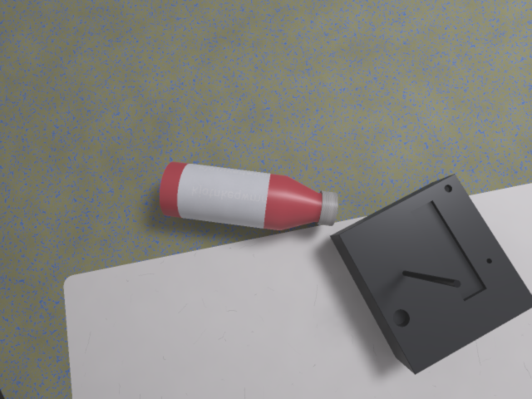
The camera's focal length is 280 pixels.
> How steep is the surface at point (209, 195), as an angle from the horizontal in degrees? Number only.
13
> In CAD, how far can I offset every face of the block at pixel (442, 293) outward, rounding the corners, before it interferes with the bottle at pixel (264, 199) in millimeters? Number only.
8
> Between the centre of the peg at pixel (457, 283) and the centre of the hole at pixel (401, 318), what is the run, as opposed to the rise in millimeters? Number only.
35
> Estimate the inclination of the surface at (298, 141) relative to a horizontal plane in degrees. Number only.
0
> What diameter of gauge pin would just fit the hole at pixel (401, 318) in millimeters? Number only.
13
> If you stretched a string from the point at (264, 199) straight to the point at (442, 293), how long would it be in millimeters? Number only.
163
